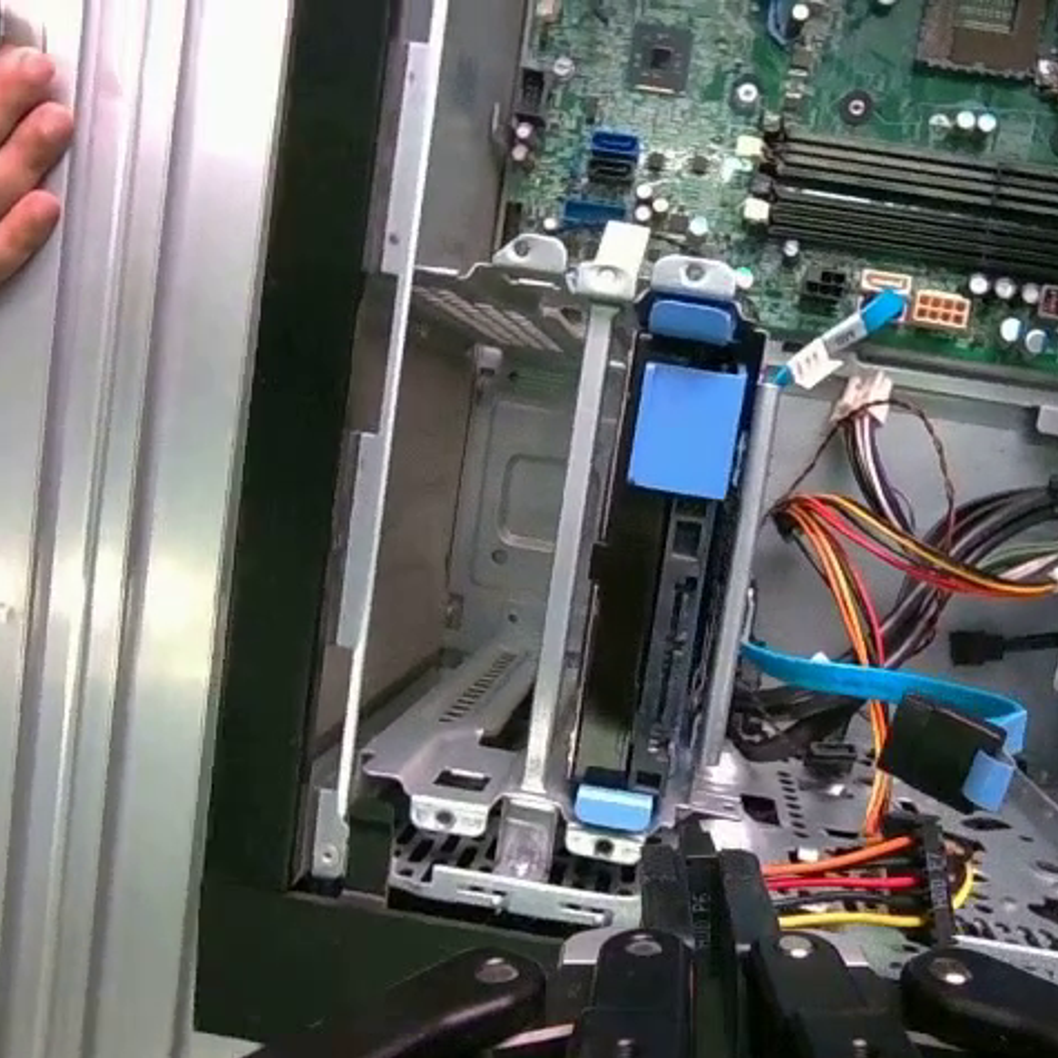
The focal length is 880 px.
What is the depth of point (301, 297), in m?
0.17
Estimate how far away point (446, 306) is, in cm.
24.1
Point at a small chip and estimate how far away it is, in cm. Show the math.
Position in the image: (660, 56)
Endpoints: (631, 55), (689, 62)
Size in pixels = sqrt((689 - 631)**2 + (62 - 55)**2) = 58 px
Physical size ~ 2.0 cm
Distance from the camera = focal length * physical size / size in pixels = 880 * 2.0 / 58 = 30.3 cm
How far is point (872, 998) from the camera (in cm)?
9.7
